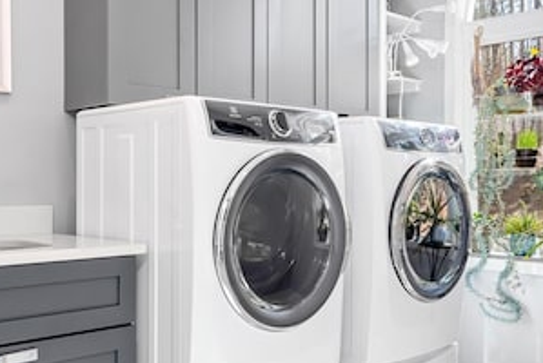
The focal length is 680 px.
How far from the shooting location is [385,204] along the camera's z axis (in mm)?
2543

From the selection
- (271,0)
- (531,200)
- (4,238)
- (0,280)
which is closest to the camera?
(0,280)

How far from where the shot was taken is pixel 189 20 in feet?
8.43

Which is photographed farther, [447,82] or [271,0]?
[447,82]

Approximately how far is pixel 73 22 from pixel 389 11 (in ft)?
6.38

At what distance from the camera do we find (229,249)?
2.00 m

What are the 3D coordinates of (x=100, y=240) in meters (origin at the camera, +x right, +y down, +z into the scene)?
(-0.57, 0.20, 2.27)

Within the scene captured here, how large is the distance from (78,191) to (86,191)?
6 cm

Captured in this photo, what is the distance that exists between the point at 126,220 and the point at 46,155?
0.52 meters

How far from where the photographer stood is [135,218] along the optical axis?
7.14 feet

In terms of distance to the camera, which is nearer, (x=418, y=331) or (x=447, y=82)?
(x=418, y=331)

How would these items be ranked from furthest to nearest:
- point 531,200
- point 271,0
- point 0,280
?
point 531,200 → point 271,0 → point 0,280

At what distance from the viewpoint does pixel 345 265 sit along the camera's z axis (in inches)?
94.4

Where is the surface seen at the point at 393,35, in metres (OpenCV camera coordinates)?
(0.66, -0.79, 3.69)

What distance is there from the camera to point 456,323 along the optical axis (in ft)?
9.63

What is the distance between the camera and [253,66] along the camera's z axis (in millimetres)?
2794

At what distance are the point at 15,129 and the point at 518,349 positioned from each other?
8.18 feet

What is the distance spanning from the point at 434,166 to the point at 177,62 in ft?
3.57

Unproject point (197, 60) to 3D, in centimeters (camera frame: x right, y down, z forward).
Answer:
(-28, -46, 260)

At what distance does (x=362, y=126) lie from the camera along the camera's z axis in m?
2.56

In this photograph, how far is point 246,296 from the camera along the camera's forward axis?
2.05 meters

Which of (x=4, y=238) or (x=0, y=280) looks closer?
(x=0, y=280)

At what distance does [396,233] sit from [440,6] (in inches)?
64.1
